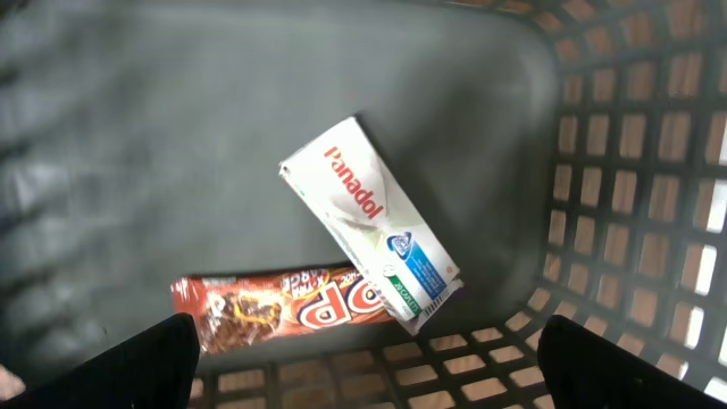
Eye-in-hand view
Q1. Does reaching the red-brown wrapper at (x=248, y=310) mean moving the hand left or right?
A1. Left, no doubt.

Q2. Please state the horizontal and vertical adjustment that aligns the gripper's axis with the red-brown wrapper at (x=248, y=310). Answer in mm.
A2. Move 73 millimetres to the left and 87 millimetres down.

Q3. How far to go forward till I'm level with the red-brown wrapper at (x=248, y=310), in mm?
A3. 106 millimetres from the fingertips.

